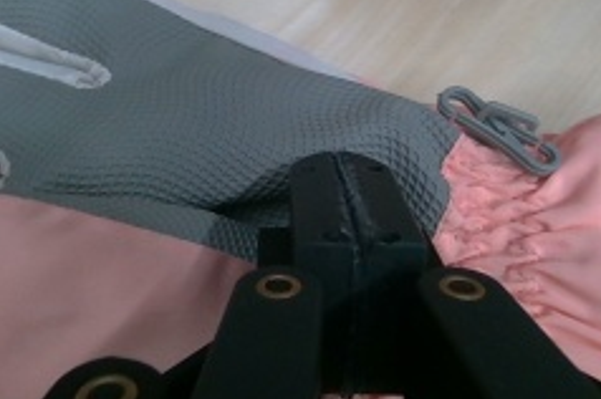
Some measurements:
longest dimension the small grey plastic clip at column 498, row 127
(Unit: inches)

1.3

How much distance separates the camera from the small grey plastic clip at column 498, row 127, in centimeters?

13.1

